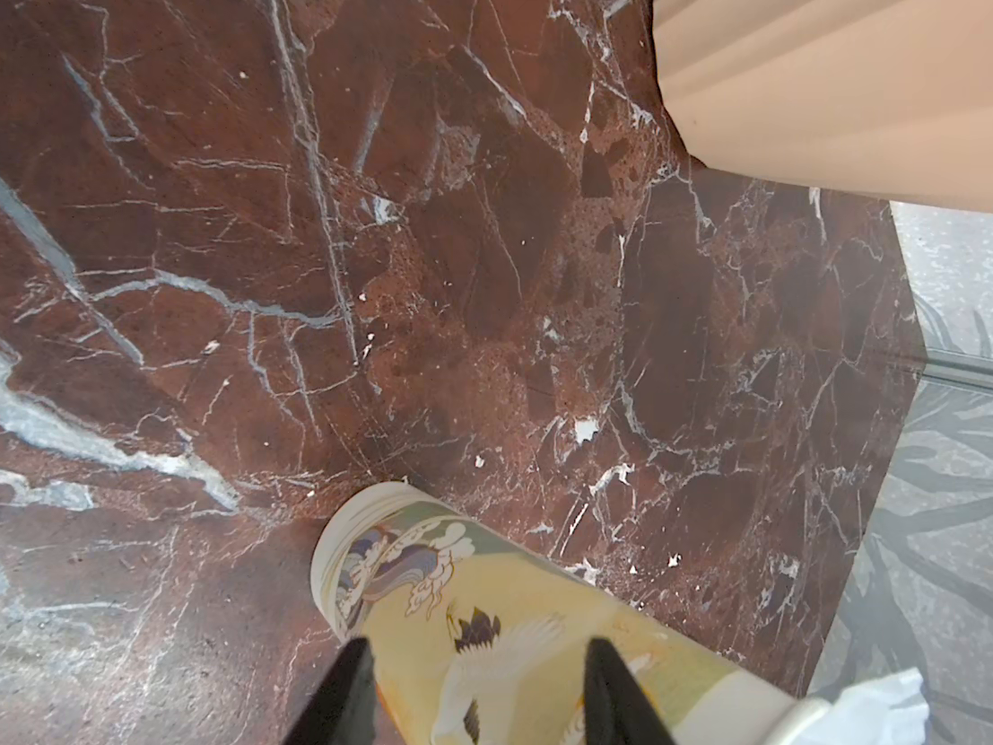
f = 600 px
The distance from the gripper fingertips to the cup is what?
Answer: 8.4 cm
